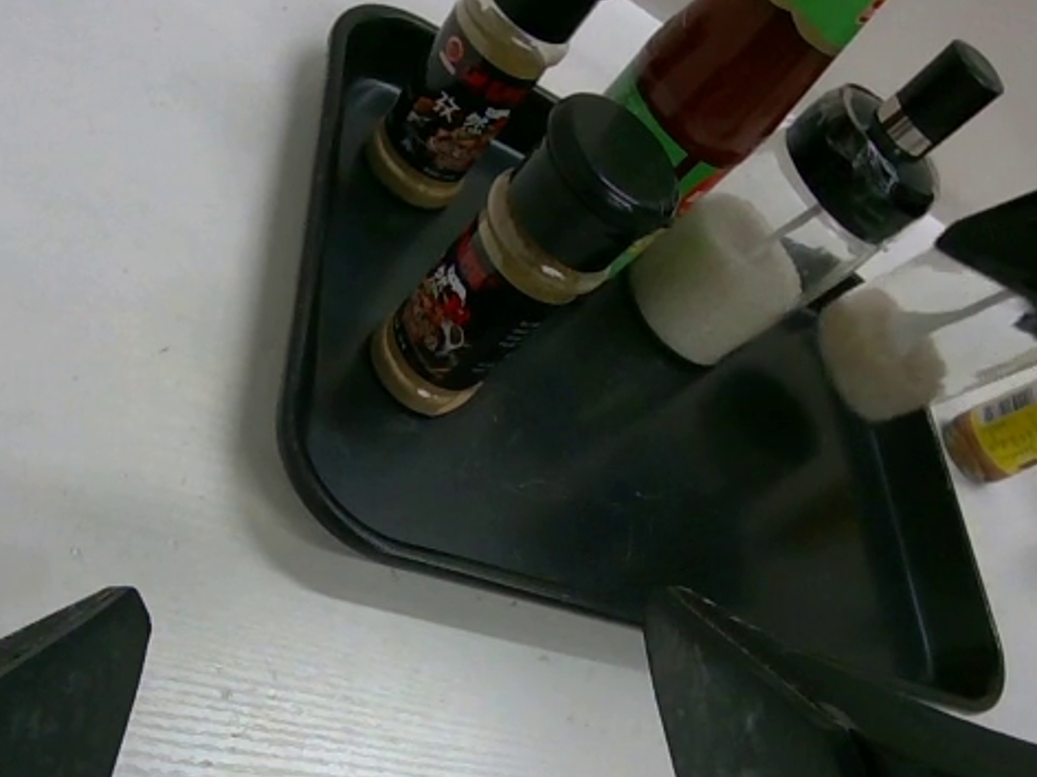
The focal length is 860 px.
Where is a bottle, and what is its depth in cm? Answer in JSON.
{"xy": [506, 34], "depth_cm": 26.8}
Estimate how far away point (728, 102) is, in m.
0.271
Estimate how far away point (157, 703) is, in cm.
20.7
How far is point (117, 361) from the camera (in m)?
0.239
